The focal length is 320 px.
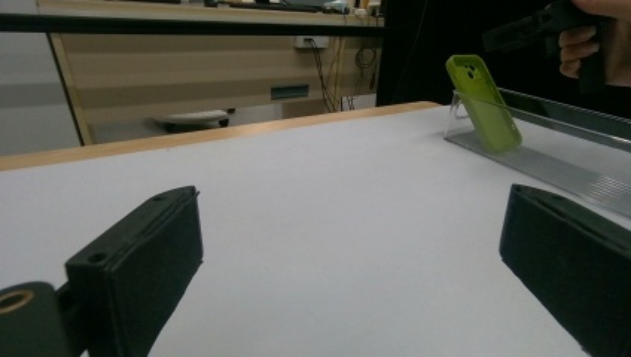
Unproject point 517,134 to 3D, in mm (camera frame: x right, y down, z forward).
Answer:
(250, -55, 399)

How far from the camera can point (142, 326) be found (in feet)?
0.212

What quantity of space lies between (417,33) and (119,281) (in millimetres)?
1504

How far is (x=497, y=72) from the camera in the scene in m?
1.087

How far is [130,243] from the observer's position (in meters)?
0.063

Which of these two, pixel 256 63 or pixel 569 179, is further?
pixel 256 63

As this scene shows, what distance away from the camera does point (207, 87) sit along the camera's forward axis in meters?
1.405

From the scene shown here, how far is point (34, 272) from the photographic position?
21.2cm

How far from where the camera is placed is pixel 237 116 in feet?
7.465

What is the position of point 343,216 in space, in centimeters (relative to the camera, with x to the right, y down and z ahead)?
(2.4, 3.4, 29.3)

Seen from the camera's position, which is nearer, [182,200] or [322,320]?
[182,200]

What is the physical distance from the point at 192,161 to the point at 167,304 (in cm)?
31.9

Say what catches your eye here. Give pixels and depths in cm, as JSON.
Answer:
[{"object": "case", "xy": [482, 104], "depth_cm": 42.3}]

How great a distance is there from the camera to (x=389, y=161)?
16.02 inches

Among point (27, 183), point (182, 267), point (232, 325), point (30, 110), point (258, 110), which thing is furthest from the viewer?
point (258, 110)

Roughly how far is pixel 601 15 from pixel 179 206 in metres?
0.478

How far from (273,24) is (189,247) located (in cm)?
117.2

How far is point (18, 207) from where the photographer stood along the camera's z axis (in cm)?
27.2
